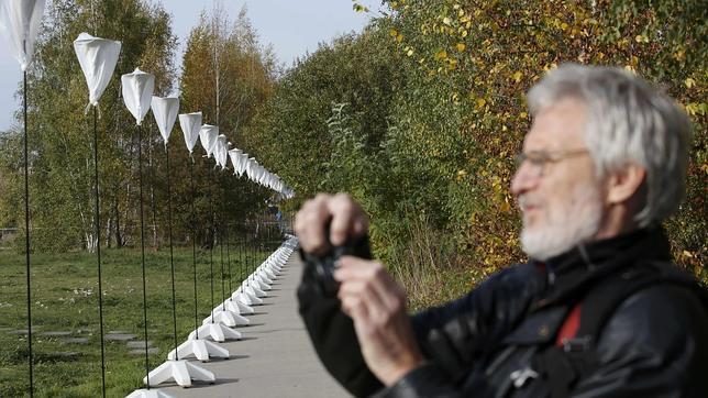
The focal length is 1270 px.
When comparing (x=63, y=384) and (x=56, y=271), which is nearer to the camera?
(x=63, y=384)

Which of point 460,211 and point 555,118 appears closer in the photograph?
point 555,118

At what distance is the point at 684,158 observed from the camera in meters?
2.33

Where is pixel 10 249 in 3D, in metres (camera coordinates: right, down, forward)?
(-15.22, 2.22, 56.06)

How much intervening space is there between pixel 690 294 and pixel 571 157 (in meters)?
0.34

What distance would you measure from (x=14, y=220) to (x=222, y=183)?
19065 millimetres

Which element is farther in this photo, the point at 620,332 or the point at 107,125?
the point at 107,125

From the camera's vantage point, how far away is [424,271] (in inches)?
682

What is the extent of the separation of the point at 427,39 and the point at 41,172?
130 ft

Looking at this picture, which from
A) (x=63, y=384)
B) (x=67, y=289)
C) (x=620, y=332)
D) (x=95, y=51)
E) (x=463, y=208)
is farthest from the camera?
(x=67, y=289)

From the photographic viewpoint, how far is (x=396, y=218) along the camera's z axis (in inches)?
832

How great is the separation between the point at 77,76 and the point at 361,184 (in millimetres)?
30940

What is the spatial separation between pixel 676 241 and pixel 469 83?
304 cm

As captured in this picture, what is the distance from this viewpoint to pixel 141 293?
2645 cm

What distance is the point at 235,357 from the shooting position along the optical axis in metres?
14.4

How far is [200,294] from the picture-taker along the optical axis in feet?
85.0

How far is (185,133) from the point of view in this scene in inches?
685

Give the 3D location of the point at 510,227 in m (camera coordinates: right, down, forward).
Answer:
(1.29, 0.23, 10.41)

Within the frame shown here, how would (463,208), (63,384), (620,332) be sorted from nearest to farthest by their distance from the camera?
1. (620,332)
2. (63,384)
3. (463,208)

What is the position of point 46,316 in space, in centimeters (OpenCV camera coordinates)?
(-501, 191, 2064)

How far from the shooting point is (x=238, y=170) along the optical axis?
3053 cm

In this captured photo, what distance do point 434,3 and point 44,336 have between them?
7.01m

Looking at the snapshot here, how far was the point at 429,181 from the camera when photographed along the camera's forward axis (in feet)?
72.3
